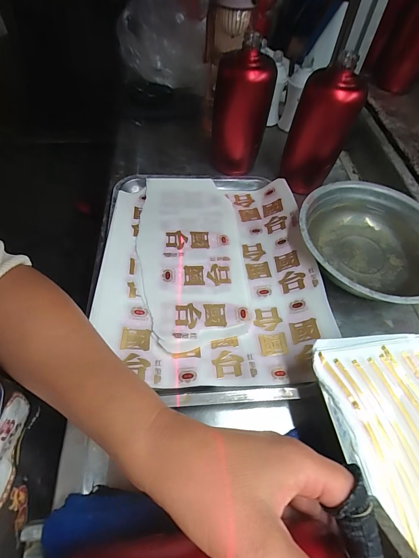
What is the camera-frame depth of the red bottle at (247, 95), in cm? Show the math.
Edge pixels: (253, 32), (233, 175)
Physical size across the view ~ 21.8 cm
Size in the image = sqrt((253 - 233)**2 + (175 - 32)**2) = 144 px
Focal length ~ 300 px
Distance = focal length * physical size / size in the image = 300 * 21.8 / 144 = 45.4 cm
